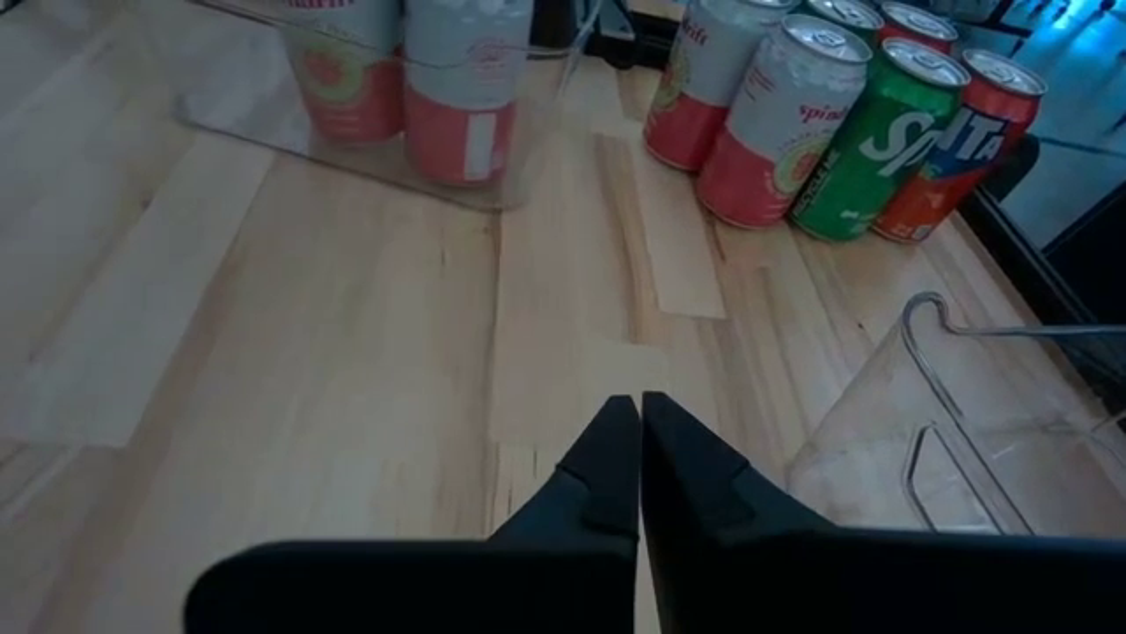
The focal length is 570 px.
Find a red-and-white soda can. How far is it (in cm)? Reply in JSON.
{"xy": [803, 85], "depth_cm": 31.6}
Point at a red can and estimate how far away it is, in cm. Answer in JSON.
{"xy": [467, 36], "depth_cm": 27.6}
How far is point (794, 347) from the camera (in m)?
0.332
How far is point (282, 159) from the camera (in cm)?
34.2
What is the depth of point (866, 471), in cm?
28.6
